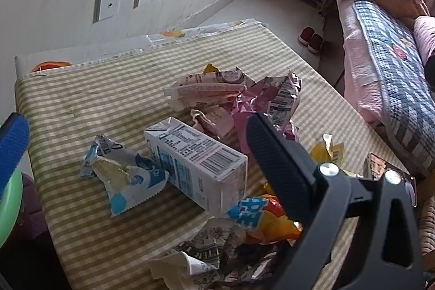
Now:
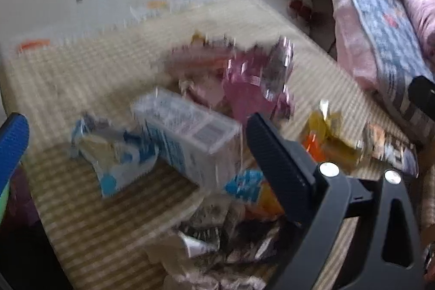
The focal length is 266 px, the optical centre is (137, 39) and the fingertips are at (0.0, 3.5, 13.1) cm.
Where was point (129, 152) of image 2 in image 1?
[140, 175]
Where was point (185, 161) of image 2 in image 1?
[193, 186]
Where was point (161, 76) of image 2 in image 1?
[174, 103]
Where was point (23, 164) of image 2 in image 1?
[35, 179]
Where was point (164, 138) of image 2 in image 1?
[174, 164]
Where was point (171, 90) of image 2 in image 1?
[183, 118]
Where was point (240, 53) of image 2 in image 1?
[251, 84]
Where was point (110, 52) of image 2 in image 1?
[125, 77]
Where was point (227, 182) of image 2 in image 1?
[230, 207]
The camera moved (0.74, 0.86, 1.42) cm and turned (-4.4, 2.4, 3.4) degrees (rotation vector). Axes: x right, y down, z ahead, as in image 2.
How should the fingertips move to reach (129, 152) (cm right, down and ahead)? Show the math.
In image 1: (140, 175)
Lens distortion: too large to triangulate
Depth by eye ≈ 22.3 cm
Right of the camera ≈ -0.7 cm
Down from the camera ≈ 10.1 cm
Offset = (right, down, depth) − fingertips = (-0.7, 10.1, 22.3) − (0.0, 3.5, 13.1) = (-0.7, 6.6, 9.2) cm
Would the fingertips close on that exact spot? no
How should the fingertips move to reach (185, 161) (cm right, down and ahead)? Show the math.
In image 1: (193, 186)
Lens distortion: too large to triangulate
Depth by eye ≈ 20.0 cm
Right of the camera ≈ 3.9 cm
Down from the camera ≈ 10.0 cm
Offset = (right, down, depth) − fingertips = (3.9, 10.0, 20.0) − (0.0, 3.5, 13.1) = (3.9, 6.5, 6.9) cm
Would the fingertips close on that exact spot? no
